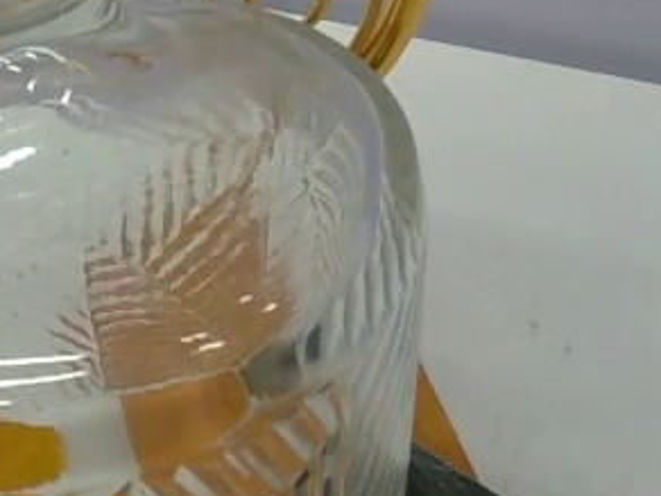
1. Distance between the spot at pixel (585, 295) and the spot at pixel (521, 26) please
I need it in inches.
Somewhere around 6.7 in.
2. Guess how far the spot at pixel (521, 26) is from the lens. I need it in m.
Somewhere near 0.558 m.
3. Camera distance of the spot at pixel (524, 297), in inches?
The camera is 18.0 in from the spot at pixel (524, 297).
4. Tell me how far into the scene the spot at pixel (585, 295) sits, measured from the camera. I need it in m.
Maybe 0.458 m.
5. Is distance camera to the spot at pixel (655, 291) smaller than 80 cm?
Yep
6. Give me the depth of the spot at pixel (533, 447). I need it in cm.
The depth is 41.0 cm.
